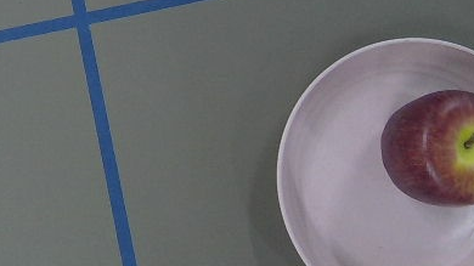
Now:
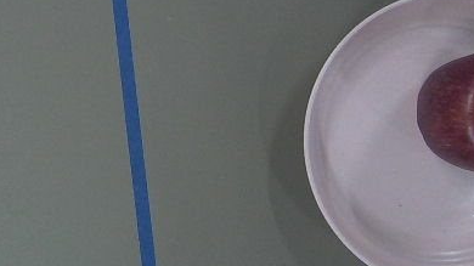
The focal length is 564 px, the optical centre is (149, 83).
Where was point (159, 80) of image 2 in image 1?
[137, 149]
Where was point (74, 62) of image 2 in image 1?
[56, 140]
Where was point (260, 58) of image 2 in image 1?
[230, 119]
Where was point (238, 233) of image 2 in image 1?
out of view
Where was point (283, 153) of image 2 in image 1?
[262, 207]
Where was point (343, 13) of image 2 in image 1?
[301, 69]
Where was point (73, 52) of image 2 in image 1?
[54, 131]
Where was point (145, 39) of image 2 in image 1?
[120, 111]
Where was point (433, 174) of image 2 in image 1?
[407, 212]
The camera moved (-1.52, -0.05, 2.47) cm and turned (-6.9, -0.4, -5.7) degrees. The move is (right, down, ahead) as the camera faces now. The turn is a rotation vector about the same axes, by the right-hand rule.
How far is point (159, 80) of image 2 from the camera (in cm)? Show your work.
Match in image 1: (137, 149)
Lens distortion: small
With the camera's turn undone = (137, 149) rotated by (6.9, 0.4, 5.7) degrees = (138, 80)
Parallax in x = 138 - 159 = -21 px
Pixels from centre = 138 - 149 = -11 px
Depth = (focal length * move right - pixels from centre * move ahead) / parallax = (564 * (-1.52) - (-11) * 2.47) / (-21) = (-857.28 - (-27.17)) / (-21) = -830.11 / (-21) = 39.5 cm
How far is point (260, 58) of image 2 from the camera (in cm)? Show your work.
Match in image 1: (230, 119)
Lens distortion: small
With the camera's turn undone = (230, 119) rotated by (6.9, 0.4, 5.7) degrees = (233, 59)
Parallax in x = 233 - 260 = -27 px
Pixels from centre = 233 - 149 = 84 px
Depth = (focal length * move right - pixels from centre * move ahead) / parallax = (564 * (-1.52) - 84 * 2.47) / (-27) = (-857.28 - 207.48) / (-27) = -1064.76 / (-27) = 39.4 cm
